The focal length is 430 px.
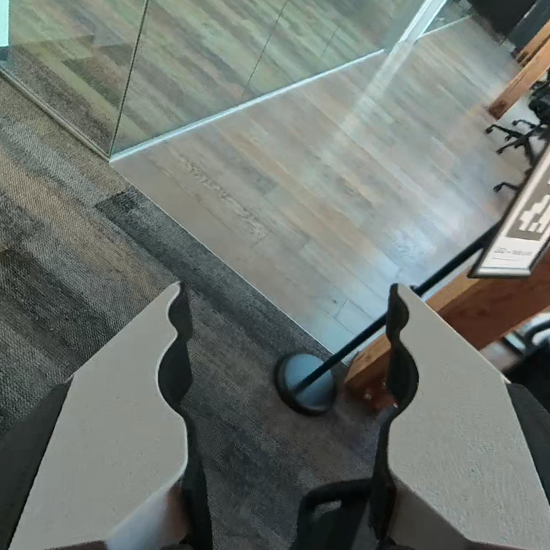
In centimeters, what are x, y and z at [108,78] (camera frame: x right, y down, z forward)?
(-57.0, -65.5, 159.4)

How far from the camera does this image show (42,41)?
1670mm

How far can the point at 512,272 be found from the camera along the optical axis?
37.14 inches

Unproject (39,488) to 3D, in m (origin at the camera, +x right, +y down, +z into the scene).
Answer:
(-0.038, 0.035, 0.068)

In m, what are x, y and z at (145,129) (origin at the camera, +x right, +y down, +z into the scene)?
(-0.512, -0.559, 1.824)

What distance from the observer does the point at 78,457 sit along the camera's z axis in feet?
0.241

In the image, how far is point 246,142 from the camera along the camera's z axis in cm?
231.3

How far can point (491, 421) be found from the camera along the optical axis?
7.7 centimetres

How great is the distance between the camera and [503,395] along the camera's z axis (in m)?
0.084

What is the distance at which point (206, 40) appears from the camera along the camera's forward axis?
5.808 feet

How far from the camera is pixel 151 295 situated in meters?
1.460

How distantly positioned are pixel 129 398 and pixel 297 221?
6.706 ft

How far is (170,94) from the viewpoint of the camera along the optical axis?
1.811m
